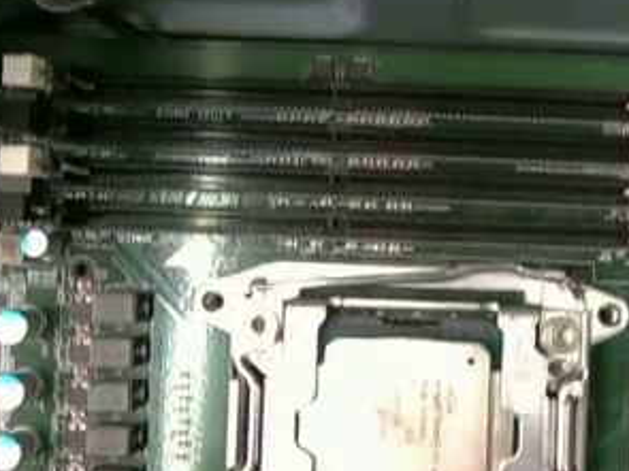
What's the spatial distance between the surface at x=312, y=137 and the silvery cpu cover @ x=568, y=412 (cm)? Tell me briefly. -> Straight line: 8.8 centimetres.
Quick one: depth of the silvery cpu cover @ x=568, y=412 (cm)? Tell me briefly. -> It's 18.7 centimetres away.
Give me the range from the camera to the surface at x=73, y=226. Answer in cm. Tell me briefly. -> Roughly 20.9 centimetres from the viewpoint.
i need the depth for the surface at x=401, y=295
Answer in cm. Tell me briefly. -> About 19.9 centimetres.
